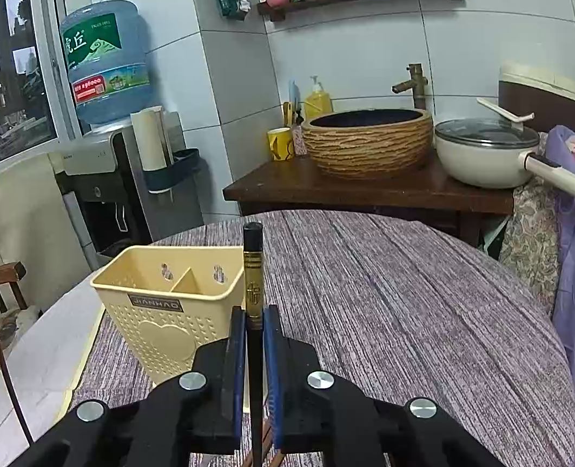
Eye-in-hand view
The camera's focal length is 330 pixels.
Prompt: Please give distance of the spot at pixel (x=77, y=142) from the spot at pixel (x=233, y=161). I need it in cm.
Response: 51.0 cm

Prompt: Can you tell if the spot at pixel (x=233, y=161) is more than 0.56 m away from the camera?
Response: yes

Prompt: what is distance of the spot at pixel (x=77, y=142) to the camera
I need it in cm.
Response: 85.6 cm

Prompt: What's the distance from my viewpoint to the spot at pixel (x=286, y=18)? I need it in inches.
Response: 41.6 in

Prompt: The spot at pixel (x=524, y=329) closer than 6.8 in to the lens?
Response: no

